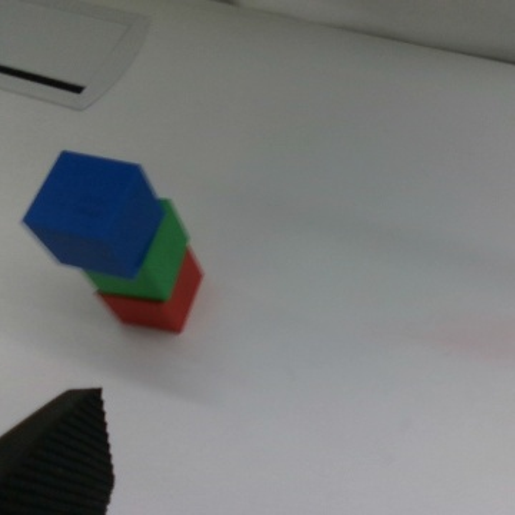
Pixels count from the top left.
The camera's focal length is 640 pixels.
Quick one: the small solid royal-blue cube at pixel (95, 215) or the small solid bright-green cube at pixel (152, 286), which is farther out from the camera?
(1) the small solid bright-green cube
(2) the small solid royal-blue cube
(1) the small solid bright-green cube
